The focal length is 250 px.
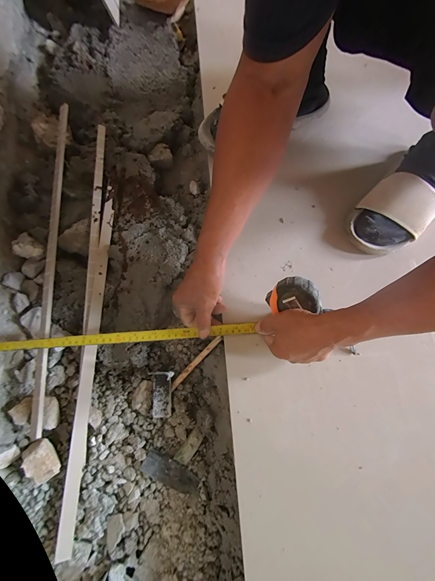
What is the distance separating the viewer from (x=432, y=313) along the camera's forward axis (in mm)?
237

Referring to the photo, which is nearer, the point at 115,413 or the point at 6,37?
the point at 115,413

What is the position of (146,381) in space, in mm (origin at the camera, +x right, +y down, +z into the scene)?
(-120, 154, 431)

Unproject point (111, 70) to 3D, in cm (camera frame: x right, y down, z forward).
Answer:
(-23.3, -48.4, 55.9)

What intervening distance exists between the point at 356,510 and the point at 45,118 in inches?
33.77

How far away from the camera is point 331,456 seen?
0.36 meters

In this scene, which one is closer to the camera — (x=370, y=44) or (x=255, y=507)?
(x=255, y=507)

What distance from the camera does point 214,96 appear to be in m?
0.53

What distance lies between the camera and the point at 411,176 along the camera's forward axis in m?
0.40

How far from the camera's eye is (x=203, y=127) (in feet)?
1.58

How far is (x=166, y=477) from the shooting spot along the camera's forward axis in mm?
396

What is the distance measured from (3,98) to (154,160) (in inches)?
10.85

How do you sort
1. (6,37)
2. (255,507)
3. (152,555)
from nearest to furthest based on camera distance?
(255,507)
(152,555)
(6,37)

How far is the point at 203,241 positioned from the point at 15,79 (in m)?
0.54

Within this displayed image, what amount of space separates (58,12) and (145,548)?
1.13 metres

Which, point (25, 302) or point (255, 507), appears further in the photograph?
point (25, 302)

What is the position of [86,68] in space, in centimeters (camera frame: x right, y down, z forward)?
(-28.3, -47.8, 54.8)

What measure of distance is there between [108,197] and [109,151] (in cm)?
10.2

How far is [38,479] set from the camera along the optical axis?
359 millimetres

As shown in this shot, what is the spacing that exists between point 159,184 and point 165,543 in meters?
0.62

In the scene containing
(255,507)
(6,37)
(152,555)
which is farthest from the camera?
(6,37)

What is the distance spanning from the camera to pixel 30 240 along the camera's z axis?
0.44 m

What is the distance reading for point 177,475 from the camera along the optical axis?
39.9 centimetres
